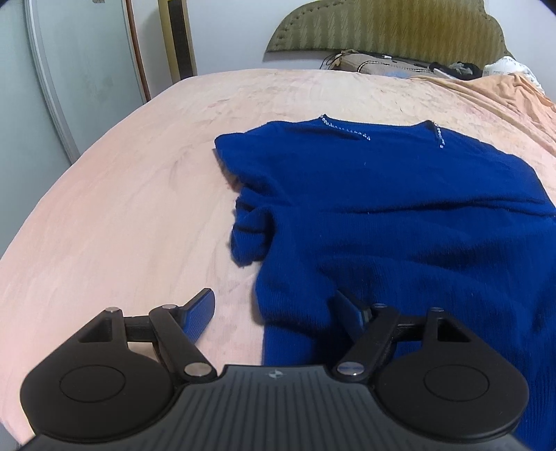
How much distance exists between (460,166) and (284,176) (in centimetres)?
23.8

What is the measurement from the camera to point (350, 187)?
242 millimetres

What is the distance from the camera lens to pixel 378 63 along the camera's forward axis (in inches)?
38.01

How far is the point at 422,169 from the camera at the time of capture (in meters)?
0.265

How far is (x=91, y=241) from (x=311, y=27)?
151.8cm

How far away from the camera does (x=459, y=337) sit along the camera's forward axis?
72 mm

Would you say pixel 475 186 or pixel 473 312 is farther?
pixel 475 186

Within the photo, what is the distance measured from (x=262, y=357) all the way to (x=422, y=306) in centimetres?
10.4

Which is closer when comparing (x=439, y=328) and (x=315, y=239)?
(x=439, y=328)

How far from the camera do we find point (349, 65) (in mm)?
1091

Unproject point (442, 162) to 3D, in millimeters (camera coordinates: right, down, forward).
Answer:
(219, -90, 278)

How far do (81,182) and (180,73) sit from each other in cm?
105.1

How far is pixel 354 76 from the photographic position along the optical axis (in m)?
0.607

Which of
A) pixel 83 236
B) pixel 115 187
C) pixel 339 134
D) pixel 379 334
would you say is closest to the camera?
pixel 379 334

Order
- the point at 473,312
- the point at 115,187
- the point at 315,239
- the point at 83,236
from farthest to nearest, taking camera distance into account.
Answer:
the point at 115,187, the point at 83,236, the point at 315,239, the point at 473,312

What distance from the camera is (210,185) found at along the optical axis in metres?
0.268

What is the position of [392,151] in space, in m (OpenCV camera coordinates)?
(0.150, -0.102, 0.295)

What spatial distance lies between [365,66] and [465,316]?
3.985 feet

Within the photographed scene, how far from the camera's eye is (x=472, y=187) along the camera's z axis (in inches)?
9.26

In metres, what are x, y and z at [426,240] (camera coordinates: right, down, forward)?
(0.115, 0.007, 0.173)

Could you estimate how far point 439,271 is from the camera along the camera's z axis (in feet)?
0.492

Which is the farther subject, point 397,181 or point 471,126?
point 471,126

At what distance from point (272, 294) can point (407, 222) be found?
12.6 cm
